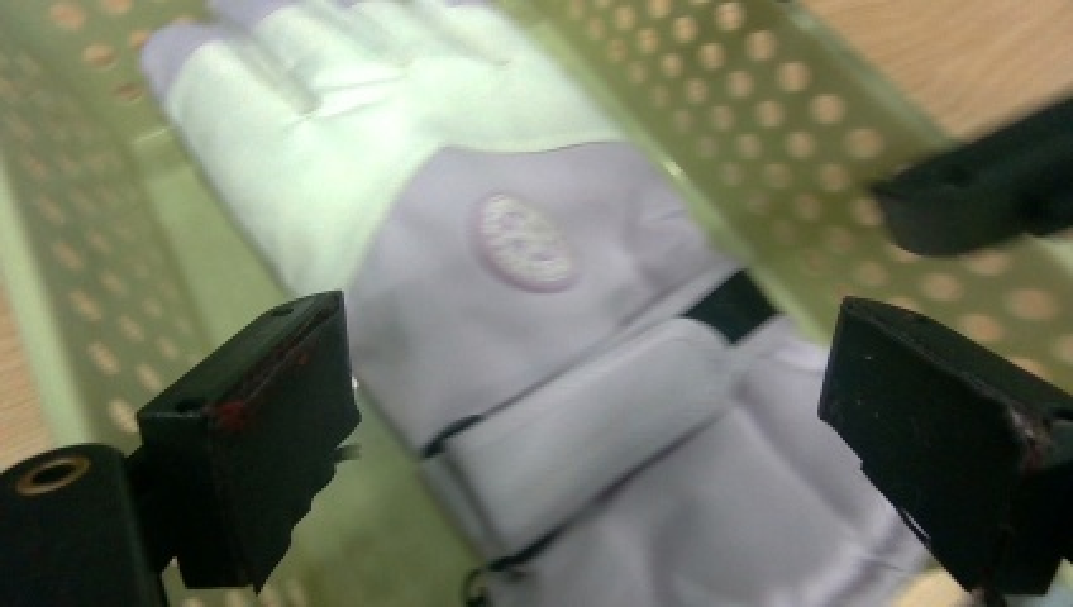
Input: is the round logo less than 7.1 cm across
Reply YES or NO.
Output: YES
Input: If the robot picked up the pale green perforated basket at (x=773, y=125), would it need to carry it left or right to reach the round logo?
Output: Left
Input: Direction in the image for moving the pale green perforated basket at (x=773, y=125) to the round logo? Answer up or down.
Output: Down
